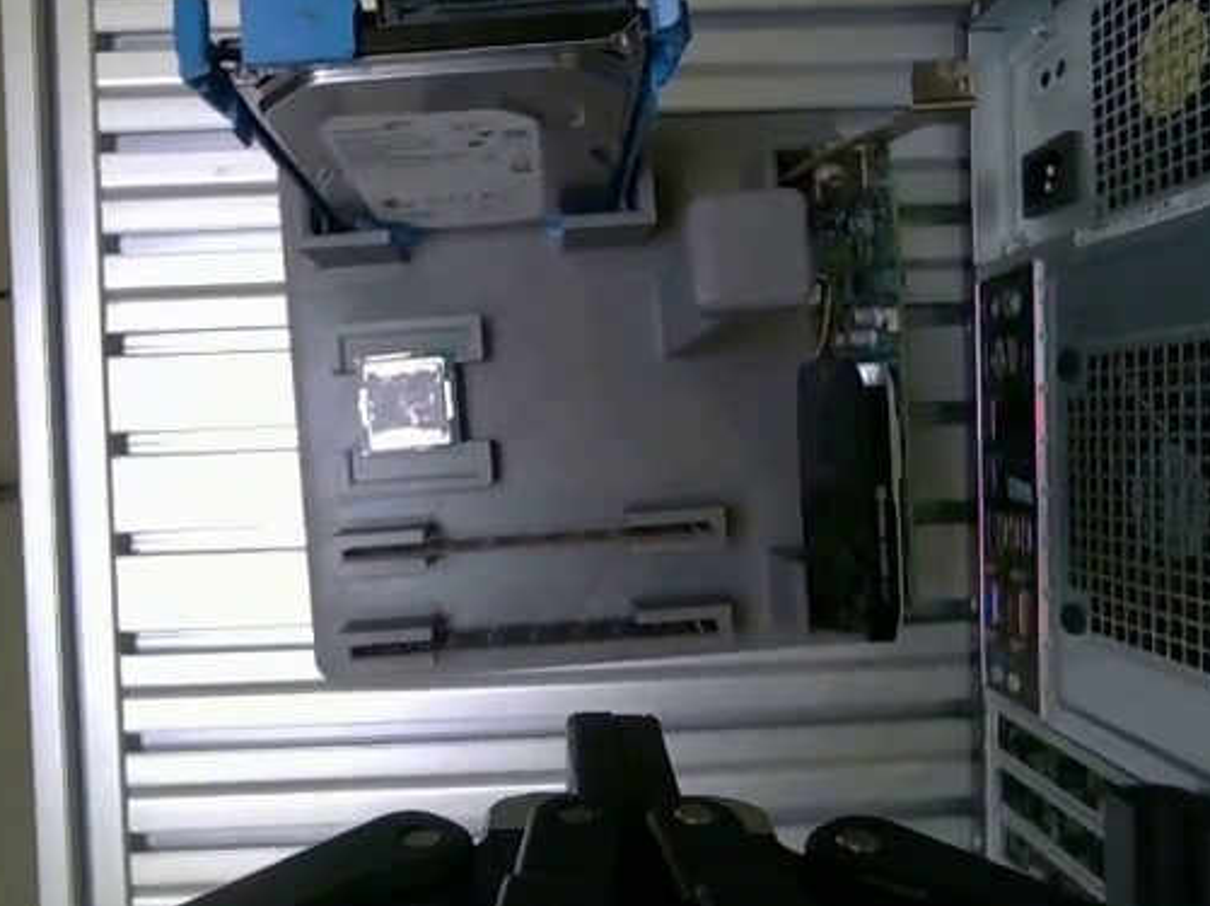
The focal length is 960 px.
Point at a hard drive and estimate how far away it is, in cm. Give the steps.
Location: (493, 107)
Edges: (226, 115), (655, 93)
Apparent size = sqrt((655 - 226)**2 + (115 - 93)**2) = 430 px
True size ~ 11.0 cm
Distance from the camera = focal length * true size / apparent size = 960 * 11.0 / 430 = 24.6 cm
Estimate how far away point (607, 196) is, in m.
0.337
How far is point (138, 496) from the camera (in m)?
0.376
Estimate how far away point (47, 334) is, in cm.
37.2
